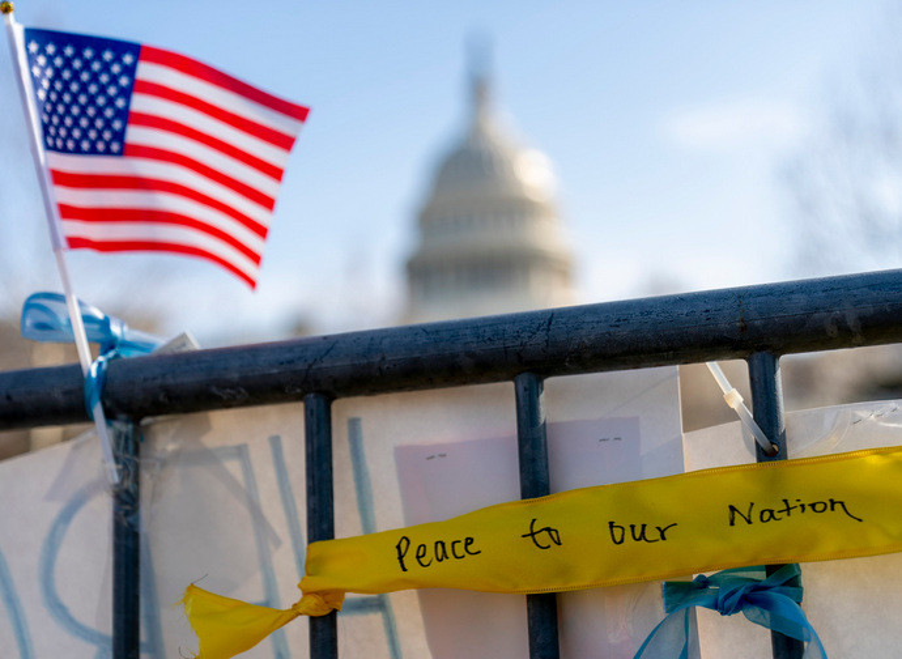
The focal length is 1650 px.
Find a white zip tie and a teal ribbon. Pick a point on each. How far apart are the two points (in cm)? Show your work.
White zip tie: pixel (741, 409), depth ≈ 74.2 cm
Teal ribbon: pixel (97, 331), depth ≈ 85.8 cm
Offset in the image plane ≈ 31.6 cm
Depth offset = 85.8 − 74.2 = 11.6 cm
Total distance = √(offset in the image plane² + depth offset²) = √(31.6² + 11.6²) = 33.7 cm
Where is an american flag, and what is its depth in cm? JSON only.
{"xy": [158, 149], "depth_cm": 94.2}
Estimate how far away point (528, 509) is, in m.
0.756
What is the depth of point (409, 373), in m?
0.779
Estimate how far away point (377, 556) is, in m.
0.775
